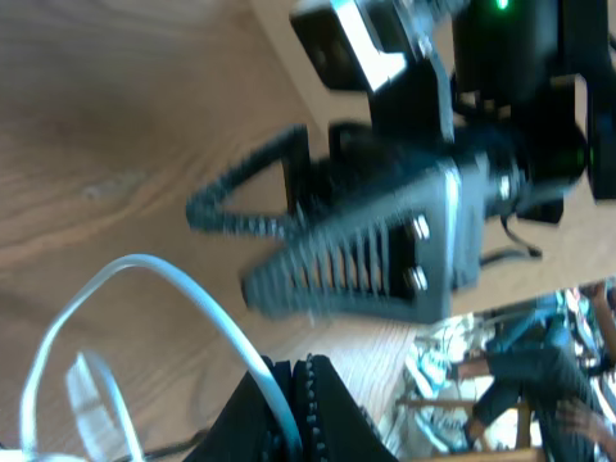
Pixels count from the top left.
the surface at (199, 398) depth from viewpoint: 436 mm.
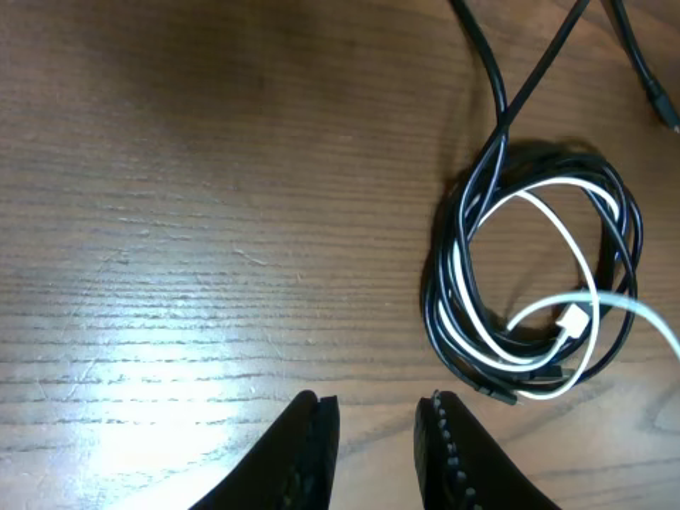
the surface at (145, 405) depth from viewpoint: 191 mm.
